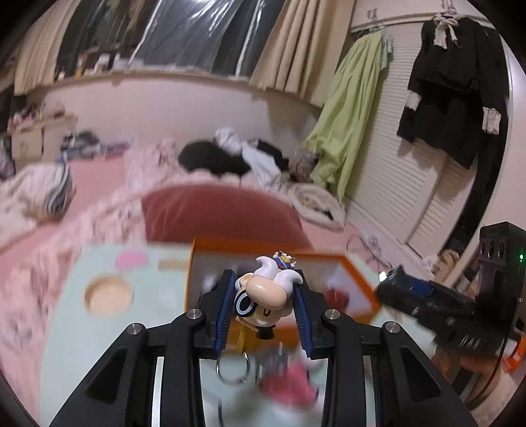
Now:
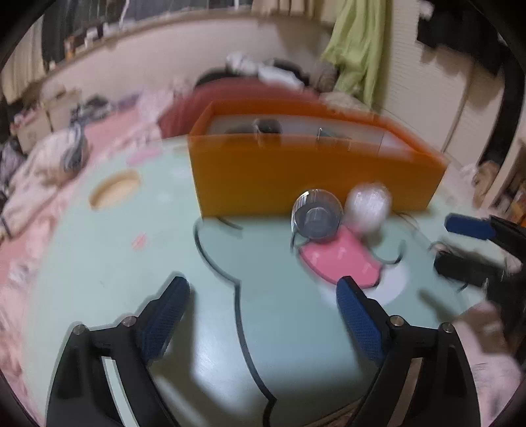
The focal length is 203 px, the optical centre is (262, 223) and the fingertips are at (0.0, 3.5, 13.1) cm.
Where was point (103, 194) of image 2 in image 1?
[95, 291]
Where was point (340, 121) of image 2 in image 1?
[303, 259]
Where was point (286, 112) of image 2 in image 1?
[260, 253]
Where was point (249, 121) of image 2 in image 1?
[226, 263]
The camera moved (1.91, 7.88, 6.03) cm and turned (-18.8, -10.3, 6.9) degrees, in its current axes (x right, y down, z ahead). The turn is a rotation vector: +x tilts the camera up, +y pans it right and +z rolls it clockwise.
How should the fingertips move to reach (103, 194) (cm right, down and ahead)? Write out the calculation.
Same point in image 1: (95, 291)
Lens distortion: too large to triangulate
Depth by eye ≈ 19.0 cm
Right of the camera ≈ -19.5 cm
Down from the camera ≈ -3.5 cm
From the fingertips = (right, down, depth) - fingertips = (-19.5, -3.5, 19.0) - (0.0, 3.5, 13.1) = (-19.5, -7.0, 5.9) cm
Would closing now pinch that exact spot? no
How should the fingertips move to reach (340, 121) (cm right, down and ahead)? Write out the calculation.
Same point in image 1: (303, 259)
Lens distortion: too large to triangulate
Depth by eye ≈ 21.5 cm
Right of the camera ≈ 9.6 cm
Down from the camera ≈ -12.6 cm
From the fingertips = (right, down, depth) - fingertips = (9.6, -12.6, 21.5) - (0.0, 3.5, 13.1) = (9.6, -16.1, 8.4) cm
Would closing now pinch that exact spot? no
